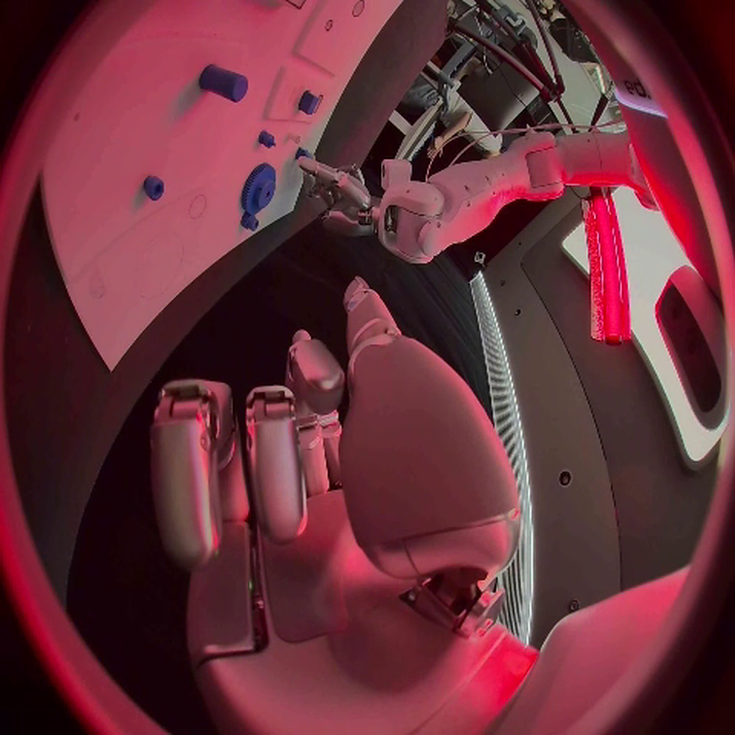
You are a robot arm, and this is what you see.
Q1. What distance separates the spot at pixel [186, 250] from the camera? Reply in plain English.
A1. Seen from the camera, the spot at pixel [186, 250] lies at a depth of 6.7 inches.

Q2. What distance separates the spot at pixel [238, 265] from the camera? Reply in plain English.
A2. Seen from the camera, the spot at pixel [238, 265] lies at a depth of 12.9 inches.

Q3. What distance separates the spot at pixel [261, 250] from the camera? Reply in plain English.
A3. Seen from the camera, the spot at pixel [261, 250] lies at a depth of 15.0 inches.

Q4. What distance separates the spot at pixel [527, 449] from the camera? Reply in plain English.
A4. Seen from the camera, the spot at pixel [527, 449] lies at a depth of 43.6 inches.

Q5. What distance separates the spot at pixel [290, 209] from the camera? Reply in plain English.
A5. Seen from the camera, the spot at pixel [290, 209] lies at a depth of 14.4 inches.

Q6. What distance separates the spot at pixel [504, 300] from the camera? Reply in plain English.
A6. Seen from the camera, the spot at pixel [504, 300] lies at a depth of 74.9 inches.

